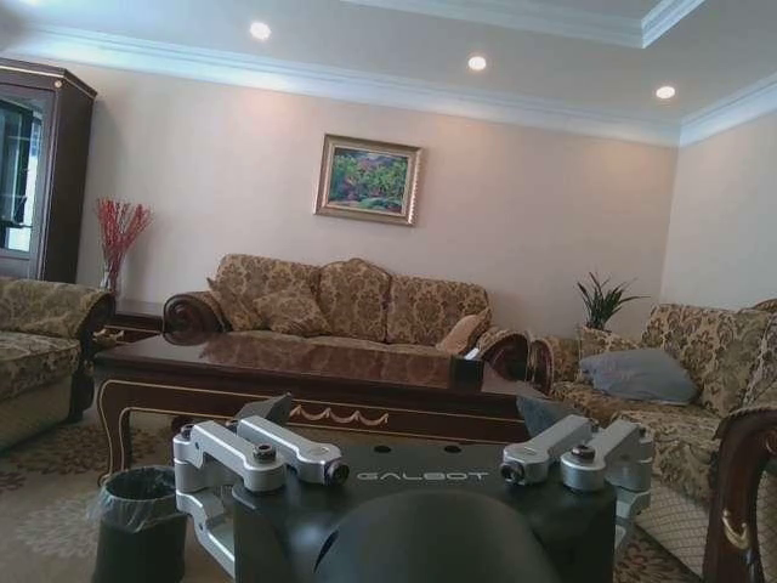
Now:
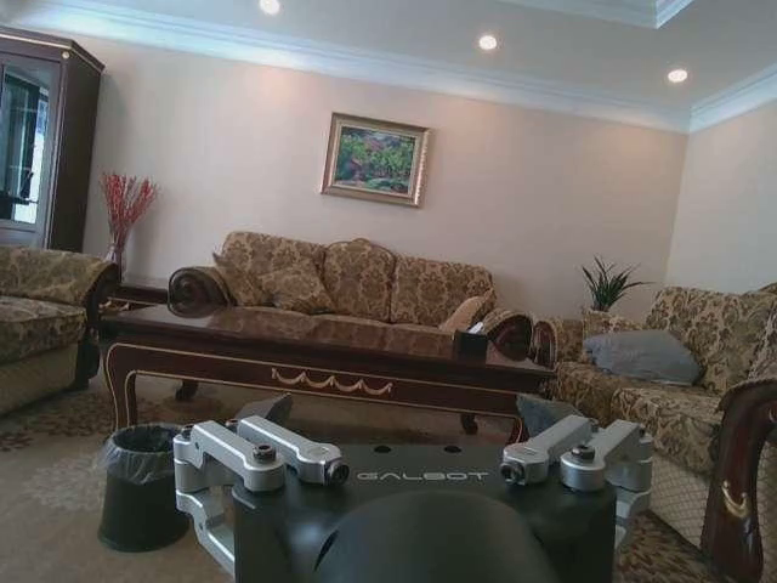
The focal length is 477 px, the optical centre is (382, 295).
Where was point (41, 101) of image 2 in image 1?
[35, 128]
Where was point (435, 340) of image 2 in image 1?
[431, 361]
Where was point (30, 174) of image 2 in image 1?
[24, 200]
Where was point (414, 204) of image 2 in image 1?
[408, 223]
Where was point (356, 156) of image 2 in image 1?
[349, 176]
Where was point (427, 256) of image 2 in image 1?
[423, 275]
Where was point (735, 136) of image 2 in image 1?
[724, 150]
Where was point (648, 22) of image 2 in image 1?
[635, 42]
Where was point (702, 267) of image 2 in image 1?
[696, 280]
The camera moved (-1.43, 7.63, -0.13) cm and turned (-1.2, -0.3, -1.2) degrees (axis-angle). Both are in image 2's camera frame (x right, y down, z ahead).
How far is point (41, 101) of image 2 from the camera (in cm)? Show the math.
Match in image 1: (35, 128)
Lens distortion: small
Corrected for the turn = (35, 128) rotated by (1.2, 0.3, 1.2) degrees = (40, 110)
Shift in y = 110 - 101 = 9 px, too small to triangulate
Depth by eye ≈ 325.9 cm
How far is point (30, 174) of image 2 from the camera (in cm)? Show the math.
Match in image 1: (24, 200)
Lens distortion: small
Corrected for the turn = (24, 200) rotated by (1.2, 0.3, 1.2) degrees = (28, 182)
Shift in y = 182 - 174 = 8 px, too small to triangulate
Depth by eye ≈ 331.0 cm
